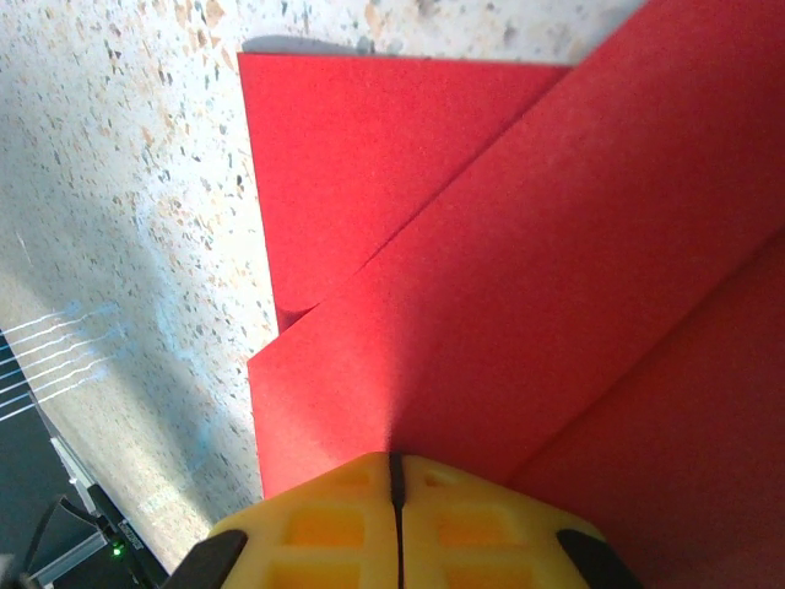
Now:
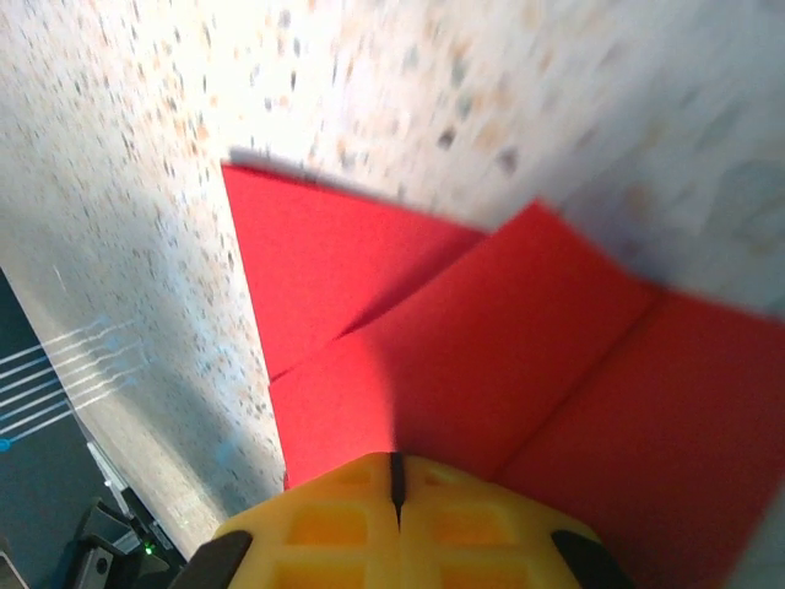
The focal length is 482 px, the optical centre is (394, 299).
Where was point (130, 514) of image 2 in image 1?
[97, 513]
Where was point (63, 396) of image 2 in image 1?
[25, 388]
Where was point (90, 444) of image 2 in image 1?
[54, 440]
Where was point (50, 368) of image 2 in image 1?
[12, 358]
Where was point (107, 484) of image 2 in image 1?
[72, 481]
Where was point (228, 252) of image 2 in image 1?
[237, 174]
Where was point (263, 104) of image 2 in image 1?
out of view
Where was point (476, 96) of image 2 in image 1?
out of view
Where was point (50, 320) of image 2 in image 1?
[13, 301]
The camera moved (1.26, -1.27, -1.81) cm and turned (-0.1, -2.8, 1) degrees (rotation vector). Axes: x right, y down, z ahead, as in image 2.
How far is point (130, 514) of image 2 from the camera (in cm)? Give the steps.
Same point in image 1: (97, 513)
Lens distortion: small
With the camera's turn undone = (97, 513) rotated by (0.1, 2.8, -1) degrees = (132, 511)
Disparity in y = 511 - 514 = -3 px, too small to triangulate
Depth by eye ≈ 57.3 cm
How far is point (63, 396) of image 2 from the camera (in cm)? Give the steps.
Same point in image 1: (25, 388)
Lens distortion: small
With the camera's turn undone = (25, 388) rotated by (0.1, 2.8, -1) degrees = (63, 390)
Disparity in y = 390 - 396 = -6 px, too small to triangulate
Depth by eye ≈ 63.9 cm
